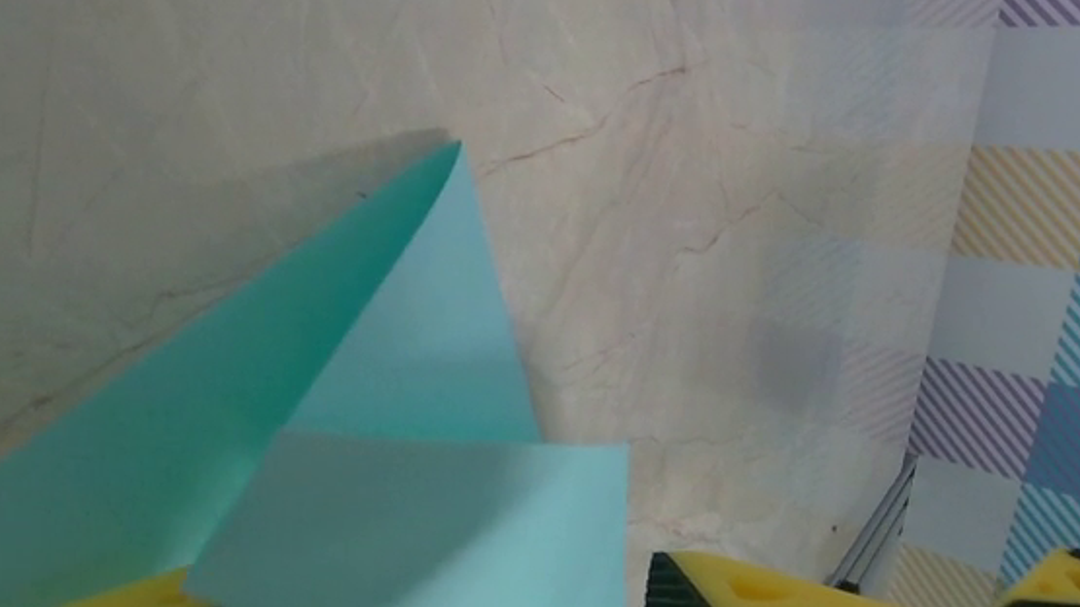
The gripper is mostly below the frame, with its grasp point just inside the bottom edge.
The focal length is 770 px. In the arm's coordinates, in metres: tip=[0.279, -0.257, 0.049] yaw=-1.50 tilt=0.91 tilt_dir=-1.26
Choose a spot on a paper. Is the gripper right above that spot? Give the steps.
Paper: at (434, 551)
Spot straight below the gripper: (393, 557)
Error right in the image ~ 0.008 m
Error up in the image ~ -0.004 m
Image right, in the arm's axes = (cos(yaw), sin(yaw)) = (cos(-1.50), sin(-1.50)) = (0.071, -0.997)
Image up, in the arm's axes = (-sin(yaw), cos(yaw)) = (0.997, 0.071)
Move = error right * image right + error up * image up = 0.008 * (0.071, -0.997) + (-0.004) * (0.997, 0.071) = (-0.003, -0.008) m
New position = tip + move = (0.279, -0.257) + (-0.003, -0.008) = (0.276, -0.265) m
Length of the move = sqrt((-0.003)**2 + (-0.008)**2) = 0.009 m
Lined up (within 0.02 m)? 0.009 < 0.02, so yes
